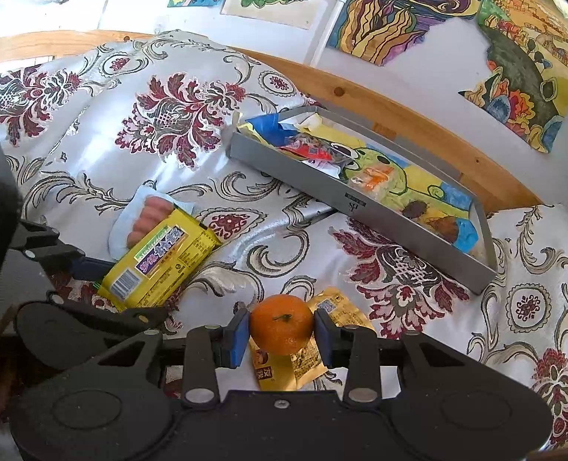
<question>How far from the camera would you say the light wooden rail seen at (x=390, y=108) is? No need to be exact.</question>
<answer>It's about 18 inches away.</answer>
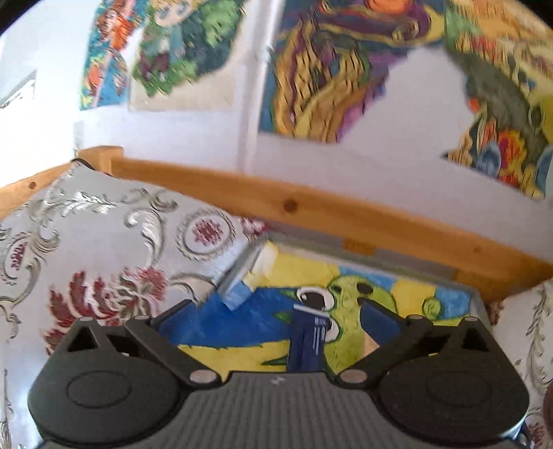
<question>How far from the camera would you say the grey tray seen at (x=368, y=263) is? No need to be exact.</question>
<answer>It's about 14 inches away.</answer>
